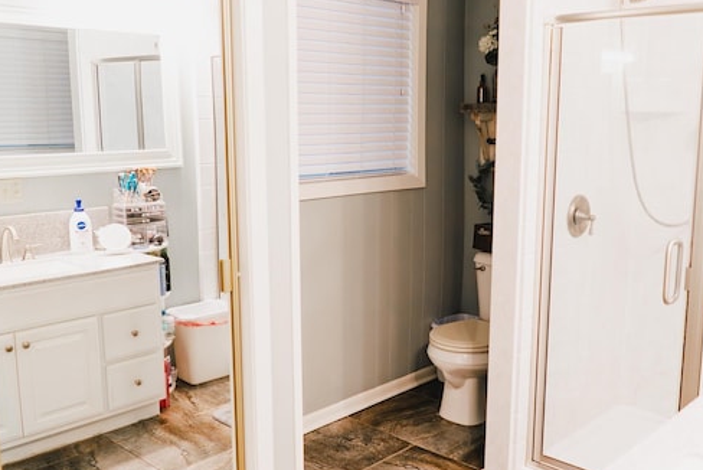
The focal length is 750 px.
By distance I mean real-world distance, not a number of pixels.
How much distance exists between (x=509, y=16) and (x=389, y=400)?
200cm

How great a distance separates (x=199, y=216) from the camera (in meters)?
2.21

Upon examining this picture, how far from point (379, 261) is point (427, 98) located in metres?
0.86

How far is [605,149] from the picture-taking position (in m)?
3.01

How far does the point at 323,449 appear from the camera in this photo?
3.28 metres

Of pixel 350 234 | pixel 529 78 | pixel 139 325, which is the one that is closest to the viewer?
pixel 139 325

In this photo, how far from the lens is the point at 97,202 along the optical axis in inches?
79.1

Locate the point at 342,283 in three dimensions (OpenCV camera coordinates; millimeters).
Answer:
(-43, 224, 3489)

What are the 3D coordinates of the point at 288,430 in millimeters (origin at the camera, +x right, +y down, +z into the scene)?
(-201, 629, 2420)

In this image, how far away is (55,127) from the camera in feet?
6.29

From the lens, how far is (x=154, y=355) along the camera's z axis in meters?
2.25

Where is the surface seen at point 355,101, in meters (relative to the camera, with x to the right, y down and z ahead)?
(0.02, -0.61, 3.47)

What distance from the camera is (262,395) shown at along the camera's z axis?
2310mm

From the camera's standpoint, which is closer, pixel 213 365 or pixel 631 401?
pixel 213 365

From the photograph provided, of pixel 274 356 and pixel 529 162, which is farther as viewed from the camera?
pixel 529 162

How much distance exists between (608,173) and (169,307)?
1.83 metres

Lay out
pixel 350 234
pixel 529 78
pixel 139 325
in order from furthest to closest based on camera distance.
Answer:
pixel 350 234 > pixel 529 78 > pixel 139 325

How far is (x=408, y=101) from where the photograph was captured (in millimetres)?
3721

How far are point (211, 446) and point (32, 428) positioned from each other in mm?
572

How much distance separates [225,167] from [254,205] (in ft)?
0.45

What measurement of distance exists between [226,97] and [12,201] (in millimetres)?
638

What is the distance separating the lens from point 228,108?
2.17 meters

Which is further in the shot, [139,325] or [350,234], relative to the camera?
[350,234]
